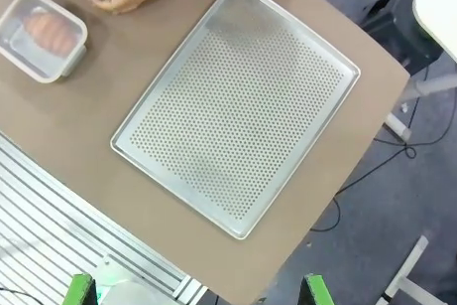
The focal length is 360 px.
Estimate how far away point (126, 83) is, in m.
0.646
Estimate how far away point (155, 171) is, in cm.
65.7
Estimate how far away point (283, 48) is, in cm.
63.8
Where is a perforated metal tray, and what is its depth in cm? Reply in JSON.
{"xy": [236, 104], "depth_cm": 64.7}
